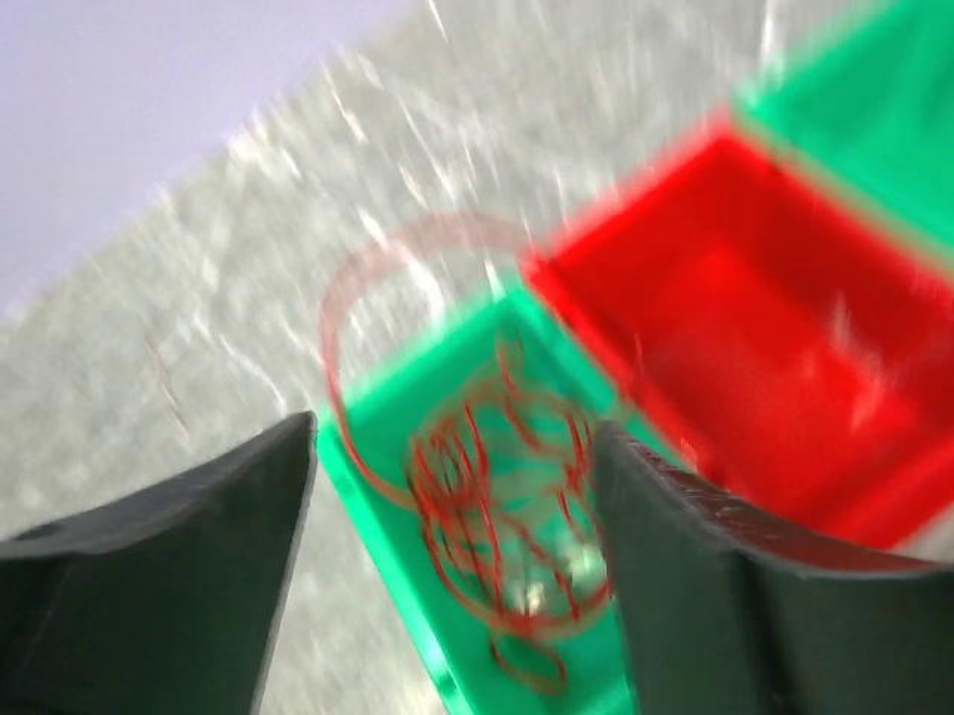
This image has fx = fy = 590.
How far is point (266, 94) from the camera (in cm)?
48.9
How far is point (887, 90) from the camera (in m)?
0.302
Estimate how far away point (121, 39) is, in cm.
40.8
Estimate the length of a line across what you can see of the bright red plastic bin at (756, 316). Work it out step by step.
Actual size: about 17.5 cm
Opposite edges: (649, 183), (940, 511)
Apparent size = sqrt((940 - 649)^2 + (511 - 183)^2) = 438 px
